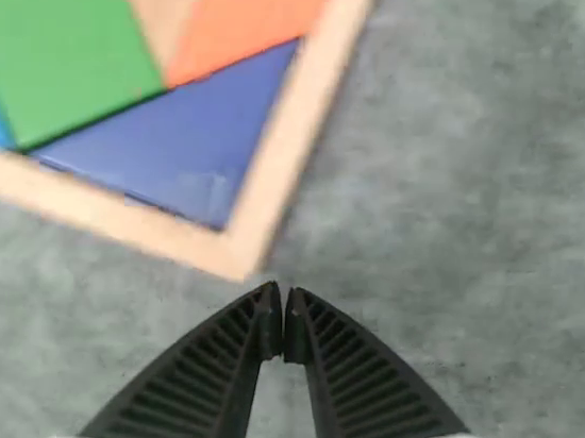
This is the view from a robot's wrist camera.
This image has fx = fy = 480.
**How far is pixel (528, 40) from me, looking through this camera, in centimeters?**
about 12.7 cm

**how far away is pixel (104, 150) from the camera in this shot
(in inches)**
about 4.8 in

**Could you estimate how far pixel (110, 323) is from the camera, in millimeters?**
about 128 mm

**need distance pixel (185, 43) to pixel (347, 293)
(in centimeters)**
about 7.6 cm

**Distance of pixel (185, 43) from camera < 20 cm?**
yep

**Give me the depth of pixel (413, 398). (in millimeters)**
about 89 mm

